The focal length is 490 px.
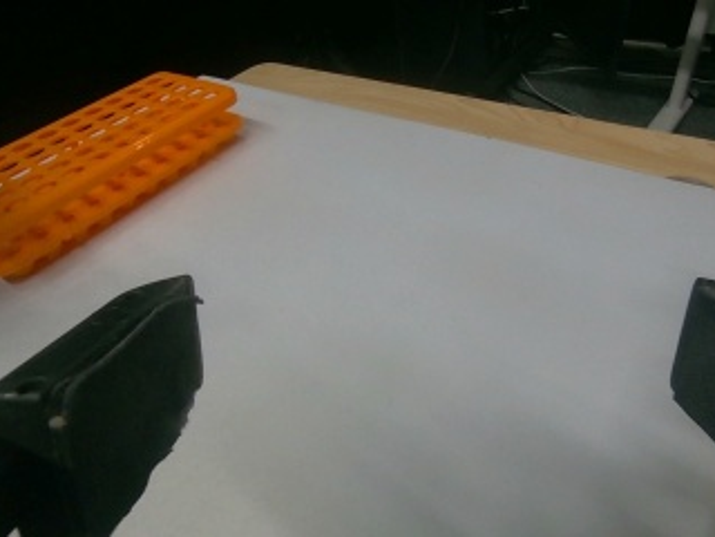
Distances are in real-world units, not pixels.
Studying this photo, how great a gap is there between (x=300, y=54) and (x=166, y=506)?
61.16 inches

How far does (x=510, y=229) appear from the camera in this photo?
12.47 inches

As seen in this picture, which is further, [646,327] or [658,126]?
[658,126]

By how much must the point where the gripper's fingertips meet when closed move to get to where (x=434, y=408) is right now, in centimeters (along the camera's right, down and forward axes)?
(2.2, 6.2, 12.4)

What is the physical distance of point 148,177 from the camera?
0.412 metres

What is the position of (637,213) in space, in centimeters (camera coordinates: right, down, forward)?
(18.4, -3.6, 30.6)

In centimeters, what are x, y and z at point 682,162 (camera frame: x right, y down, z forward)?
(25.7, -8.4, 36.6)

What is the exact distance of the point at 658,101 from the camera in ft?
5.062

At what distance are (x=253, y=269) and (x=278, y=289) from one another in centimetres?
3.0

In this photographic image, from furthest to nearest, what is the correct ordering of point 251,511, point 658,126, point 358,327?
point 658,126 → point 358,327 → point 251,511

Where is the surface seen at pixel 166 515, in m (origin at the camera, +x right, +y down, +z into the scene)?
(-0.085, 0.111, 0.223)

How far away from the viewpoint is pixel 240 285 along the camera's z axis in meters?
0.324

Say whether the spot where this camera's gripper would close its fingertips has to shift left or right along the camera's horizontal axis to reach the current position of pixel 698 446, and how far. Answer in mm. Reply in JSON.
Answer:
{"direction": "right", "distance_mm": 131}

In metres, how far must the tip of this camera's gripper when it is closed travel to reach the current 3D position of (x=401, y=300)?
0.178

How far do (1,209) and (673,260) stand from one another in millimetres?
444

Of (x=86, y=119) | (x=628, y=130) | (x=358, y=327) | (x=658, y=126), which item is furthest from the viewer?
(x=658, y=126)

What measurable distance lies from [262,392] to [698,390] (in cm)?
21.7

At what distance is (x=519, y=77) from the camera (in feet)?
5.940

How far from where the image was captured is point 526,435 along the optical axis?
21.7 centimetres

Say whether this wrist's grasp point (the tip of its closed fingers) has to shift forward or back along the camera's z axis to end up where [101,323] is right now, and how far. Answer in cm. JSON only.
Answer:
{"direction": "back", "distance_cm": 4.2}

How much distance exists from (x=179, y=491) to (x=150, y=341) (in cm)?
19.1

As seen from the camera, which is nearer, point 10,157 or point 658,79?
point 10,157

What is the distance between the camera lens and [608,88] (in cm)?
166.1

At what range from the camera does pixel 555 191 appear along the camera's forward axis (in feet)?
1.107

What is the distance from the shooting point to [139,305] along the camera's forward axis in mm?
74

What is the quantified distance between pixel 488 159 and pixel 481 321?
16.4 centimetres

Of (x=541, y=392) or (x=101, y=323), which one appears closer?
(x=101, y=323)
